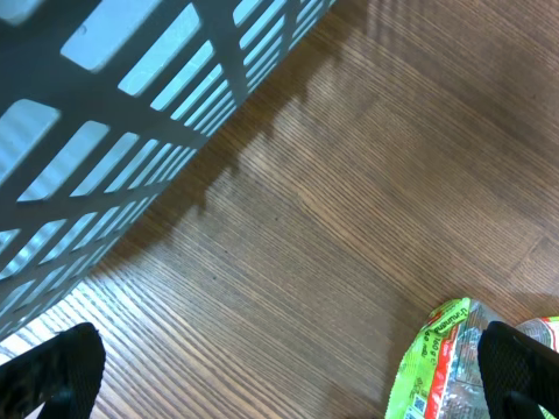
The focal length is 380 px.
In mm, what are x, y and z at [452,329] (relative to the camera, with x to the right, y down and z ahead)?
(117, 81, 250)

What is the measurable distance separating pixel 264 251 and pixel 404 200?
11.2 cm

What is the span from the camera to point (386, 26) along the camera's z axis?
0.279m

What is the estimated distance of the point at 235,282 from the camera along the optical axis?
28.9 centimetres

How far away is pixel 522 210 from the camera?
0.913 ft

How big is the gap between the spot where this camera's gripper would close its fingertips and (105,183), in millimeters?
96

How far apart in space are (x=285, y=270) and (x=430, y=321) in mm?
114

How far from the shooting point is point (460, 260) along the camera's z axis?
28.1cm

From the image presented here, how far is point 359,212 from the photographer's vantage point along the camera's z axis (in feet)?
0.930

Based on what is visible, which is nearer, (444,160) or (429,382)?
(429,382)

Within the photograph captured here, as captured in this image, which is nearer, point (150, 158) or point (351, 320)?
point (150, 158)

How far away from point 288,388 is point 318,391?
0.023 m

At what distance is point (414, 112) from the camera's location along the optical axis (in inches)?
11.02

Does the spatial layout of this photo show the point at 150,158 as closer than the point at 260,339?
Yes

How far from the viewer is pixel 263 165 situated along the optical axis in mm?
285

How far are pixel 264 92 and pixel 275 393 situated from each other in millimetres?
230

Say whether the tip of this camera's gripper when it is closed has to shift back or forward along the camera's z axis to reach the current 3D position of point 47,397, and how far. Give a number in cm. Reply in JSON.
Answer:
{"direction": "back", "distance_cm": 1.8}

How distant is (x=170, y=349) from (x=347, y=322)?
137 mm

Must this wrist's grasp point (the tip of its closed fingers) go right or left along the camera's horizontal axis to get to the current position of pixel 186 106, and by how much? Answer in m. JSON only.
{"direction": "left", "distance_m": 0.040}

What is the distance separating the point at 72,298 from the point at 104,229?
0.419 feet

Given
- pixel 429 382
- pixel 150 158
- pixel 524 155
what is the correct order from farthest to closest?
1. pixel 524 155
2. pixel 429 382
3. pixel 150 158

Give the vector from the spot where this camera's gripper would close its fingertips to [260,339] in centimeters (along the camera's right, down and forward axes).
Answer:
(-1.7, 6.5, 19.4)

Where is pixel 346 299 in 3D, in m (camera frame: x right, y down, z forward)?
(0.051, 0.069, 0.286)

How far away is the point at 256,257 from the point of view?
0.943ft

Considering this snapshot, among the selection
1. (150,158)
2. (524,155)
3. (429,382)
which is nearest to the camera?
(150,158)

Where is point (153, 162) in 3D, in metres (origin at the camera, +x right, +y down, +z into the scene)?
(-0.059, -0.022, 0.179)

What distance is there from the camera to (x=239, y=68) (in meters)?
0.179
